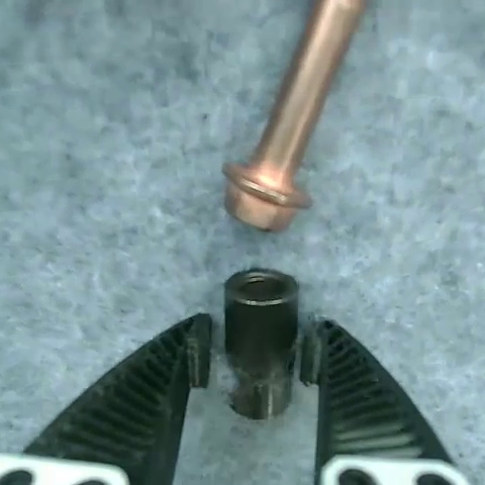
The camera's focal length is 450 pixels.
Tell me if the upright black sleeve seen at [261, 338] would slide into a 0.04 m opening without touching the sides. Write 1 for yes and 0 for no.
1
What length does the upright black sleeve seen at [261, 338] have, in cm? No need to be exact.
About 4 cm.
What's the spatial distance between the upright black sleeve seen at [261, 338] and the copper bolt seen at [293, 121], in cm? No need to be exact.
About 5 cm.
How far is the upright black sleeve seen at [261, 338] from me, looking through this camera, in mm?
About 109 mm.
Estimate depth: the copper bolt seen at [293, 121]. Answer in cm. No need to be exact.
About 9 cm.
